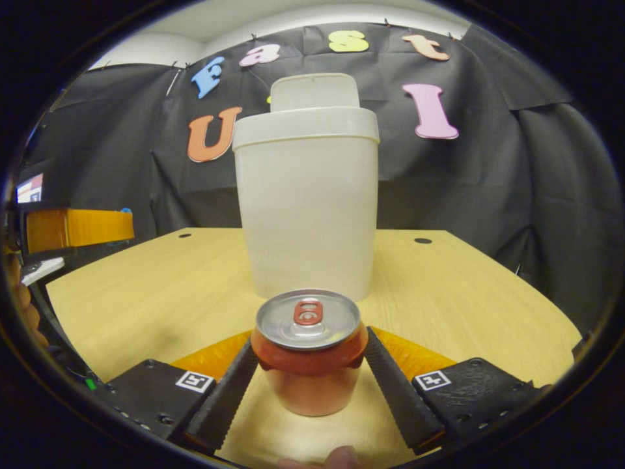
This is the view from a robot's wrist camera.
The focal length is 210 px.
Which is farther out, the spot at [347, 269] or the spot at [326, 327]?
spot at [347, 269]
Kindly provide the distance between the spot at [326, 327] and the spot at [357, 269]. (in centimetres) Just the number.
18.4
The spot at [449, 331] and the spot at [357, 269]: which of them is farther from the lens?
spot at [357, 269]
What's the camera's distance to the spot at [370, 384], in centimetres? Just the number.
13.4
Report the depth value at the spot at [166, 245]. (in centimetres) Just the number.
63.0
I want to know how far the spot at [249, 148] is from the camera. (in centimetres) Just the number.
24.2
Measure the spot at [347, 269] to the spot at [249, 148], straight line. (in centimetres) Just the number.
23.1
